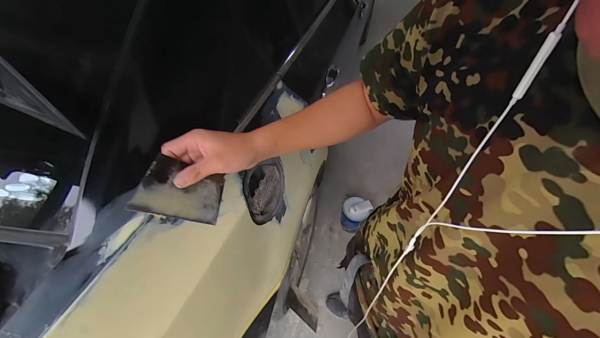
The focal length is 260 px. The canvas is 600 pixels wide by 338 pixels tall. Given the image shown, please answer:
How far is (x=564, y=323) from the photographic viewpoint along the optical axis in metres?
0.179

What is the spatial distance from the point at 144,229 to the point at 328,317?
3.463ft

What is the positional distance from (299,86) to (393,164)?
2.693 ft

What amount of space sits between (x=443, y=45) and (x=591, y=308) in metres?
0.230

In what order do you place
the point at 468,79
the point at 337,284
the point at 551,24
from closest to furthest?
the point at 551,24
the point at 468,79
the point at 337,284

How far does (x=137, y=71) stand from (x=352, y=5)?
113.4 cm

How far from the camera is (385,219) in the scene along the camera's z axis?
1.265ft

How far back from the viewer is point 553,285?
181 millimetres

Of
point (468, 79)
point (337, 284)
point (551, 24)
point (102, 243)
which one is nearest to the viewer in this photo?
point (551, 24)

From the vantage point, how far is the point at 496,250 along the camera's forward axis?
0.224 meters

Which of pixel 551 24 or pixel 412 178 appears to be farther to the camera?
pixel 412 178

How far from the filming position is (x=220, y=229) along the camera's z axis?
504mm

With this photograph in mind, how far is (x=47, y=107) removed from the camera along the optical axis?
33.5 centimetres

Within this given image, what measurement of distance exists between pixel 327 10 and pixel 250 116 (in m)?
0.732

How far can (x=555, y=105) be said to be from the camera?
0.566 feet

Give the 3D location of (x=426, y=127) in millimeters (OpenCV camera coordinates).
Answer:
(141, -46, 295)

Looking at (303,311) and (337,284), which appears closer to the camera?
(303,311)

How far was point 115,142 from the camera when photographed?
1.048m

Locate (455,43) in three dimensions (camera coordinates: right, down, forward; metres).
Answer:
(0.145, -0.117, 0.246)

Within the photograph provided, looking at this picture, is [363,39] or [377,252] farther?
[363,39]

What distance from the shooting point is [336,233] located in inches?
56.61

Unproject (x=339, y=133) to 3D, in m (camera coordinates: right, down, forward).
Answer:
(0.067, -0.060, 0.453)

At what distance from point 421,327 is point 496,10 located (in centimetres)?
34.8
